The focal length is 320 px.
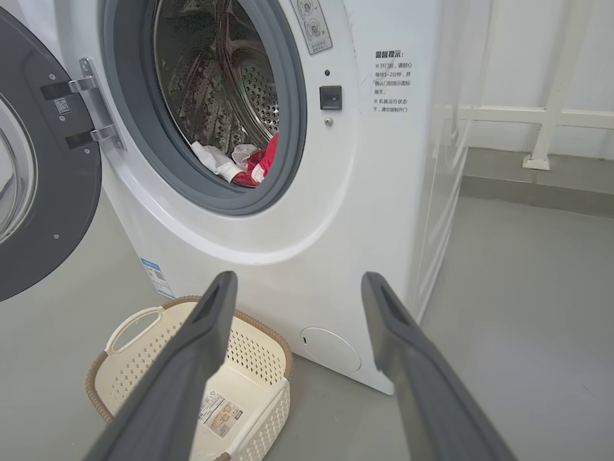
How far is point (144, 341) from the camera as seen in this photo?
53.7cm

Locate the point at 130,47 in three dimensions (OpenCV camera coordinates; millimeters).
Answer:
(-259, -269, 459)

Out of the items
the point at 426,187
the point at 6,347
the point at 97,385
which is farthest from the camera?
the point at 6,347

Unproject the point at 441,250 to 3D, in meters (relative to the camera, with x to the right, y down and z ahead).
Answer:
(0.294, 0.046, 0.705)

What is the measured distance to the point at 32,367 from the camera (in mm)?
639

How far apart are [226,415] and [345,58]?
0.56 meters

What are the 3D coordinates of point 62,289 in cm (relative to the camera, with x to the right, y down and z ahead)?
(-73.6, 17.4, 87.7)

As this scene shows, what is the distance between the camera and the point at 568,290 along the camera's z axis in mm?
714

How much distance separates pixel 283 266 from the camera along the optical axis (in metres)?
0.46

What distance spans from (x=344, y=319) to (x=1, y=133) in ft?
1.81

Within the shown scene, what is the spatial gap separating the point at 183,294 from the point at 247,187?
327 millimetres

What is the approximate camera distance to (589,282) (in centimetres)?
72.9

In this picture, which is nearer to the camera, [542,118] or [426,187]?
[426,187]

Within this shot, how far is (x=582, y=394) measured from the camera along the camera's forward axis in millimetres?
511

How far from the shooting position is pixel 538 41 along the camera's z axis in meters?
0.99

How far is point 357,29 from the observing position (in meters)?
0.26

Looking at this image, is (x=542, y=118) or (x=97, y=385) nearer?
(x=97, y=385)

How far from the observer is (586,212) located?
0.96m

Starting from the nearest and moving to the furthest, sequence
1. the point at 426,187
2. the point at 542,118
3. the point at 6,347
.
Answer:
the point at 426,187 → the point at 6,347 → the point at 542,118

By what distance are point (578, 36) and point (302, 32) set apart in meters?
0.99

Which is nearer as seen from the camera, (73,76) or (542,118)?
(73,76)

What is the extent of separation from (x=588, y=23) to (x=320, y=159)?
101.0cm

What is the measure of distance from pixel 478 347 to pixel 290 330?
1.219 ft
